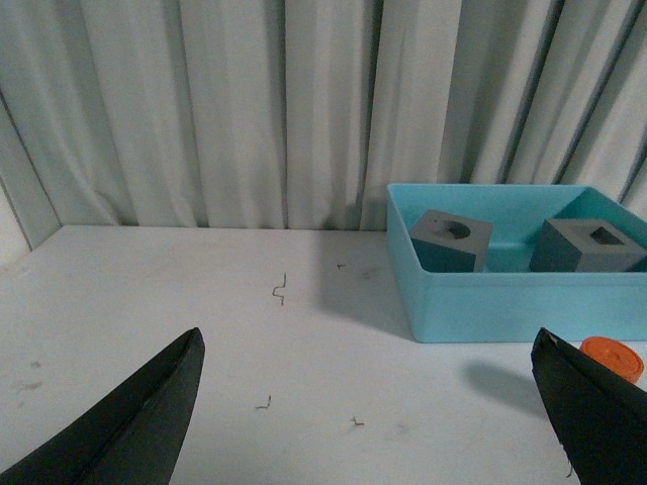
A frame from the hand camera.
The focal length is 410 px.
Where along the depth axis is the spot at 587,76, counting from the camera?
About 53.2cm

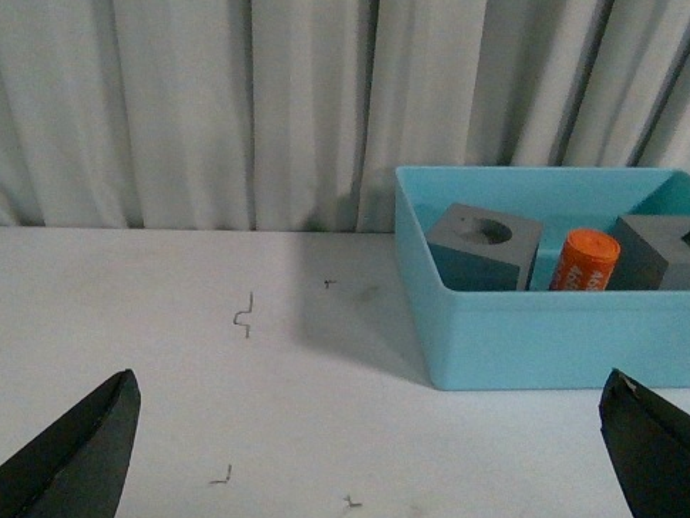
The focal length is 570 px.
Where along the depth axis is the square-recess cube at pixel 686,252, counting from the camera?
About 51.5cm

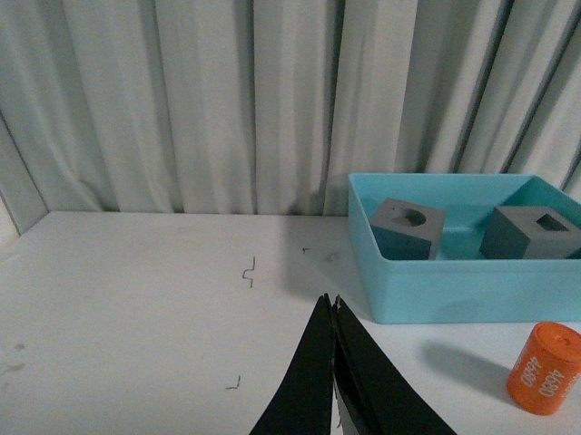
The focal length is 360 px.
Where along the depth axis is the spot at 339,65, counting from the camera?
About 52.0cm

